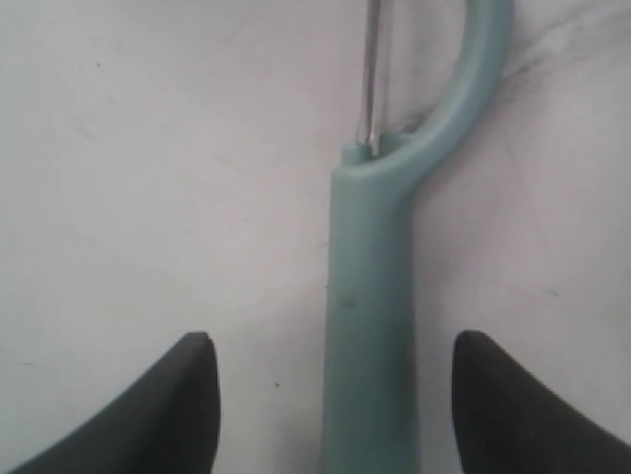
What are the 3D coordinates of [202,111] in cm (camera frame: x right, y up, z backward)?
(-2.4, 2.7, -12.6)

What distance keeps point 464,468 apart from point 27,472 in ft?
0.244

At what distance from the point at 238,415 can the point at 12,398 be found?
5.3 cm

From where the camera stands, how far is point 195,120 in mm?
127

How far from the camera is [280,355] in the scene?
143 mm

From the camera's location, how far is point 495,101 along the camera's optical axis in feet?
0.418

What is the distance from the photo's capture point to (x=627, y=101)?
12.8 centimetres

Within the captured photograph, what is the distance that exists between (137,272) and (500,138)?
87 millimetres

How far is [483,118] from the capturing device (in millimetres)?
128

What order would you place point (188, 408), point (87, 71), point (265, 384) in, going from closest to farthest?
point (188, 408), point (87, 71), point (265, 384)

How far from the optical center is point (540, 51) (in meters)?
0.125

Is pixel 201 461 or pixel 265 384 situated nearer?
pixel 201 461

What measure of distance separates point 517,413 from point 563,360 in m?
0.068

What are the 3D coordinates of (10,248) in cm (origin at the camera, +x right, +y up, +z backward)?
(-6.7, -0.2, -13.3)

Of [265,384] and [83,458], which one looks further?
[265,384]

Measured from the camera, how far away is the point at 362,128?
12.8cm

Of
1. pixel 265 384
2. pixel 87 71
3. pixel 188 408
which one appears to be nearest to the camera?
pixel 188 408

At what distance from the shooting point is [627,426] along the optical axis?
151mm

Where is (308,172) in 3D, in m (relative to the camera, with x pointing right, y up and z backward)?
(-0.002, 0.014, -0.130)

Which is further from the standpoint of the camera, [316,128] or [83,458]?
[316,128]

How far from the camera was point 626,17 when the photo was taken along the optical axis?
0.403ft

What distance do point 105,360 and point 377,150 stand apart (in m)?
0.080

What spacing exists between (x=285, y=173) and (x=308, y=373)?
0.049 meters
